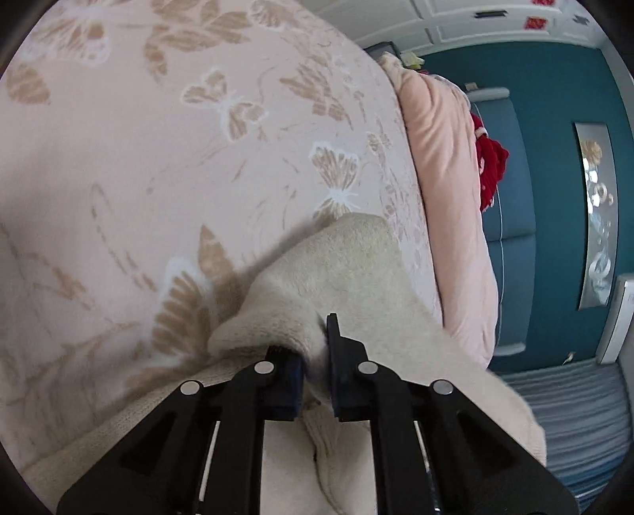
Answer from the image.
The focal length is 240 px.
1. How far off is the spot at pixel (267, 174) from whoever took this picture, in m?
Roughly 0.171 m.
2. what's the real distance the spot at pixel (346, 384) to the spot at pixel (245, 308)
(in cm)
Roughly 7.8 cm.
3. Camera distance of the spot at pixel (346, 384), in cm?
Roughly 7.2 cm.
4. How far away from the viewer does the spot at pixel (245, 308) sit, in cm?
Roughly 13.1 cm.
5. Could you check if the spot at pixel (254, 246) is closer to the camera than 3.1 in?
Nope.
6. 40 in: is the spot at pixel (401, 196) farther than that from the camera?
Nope.
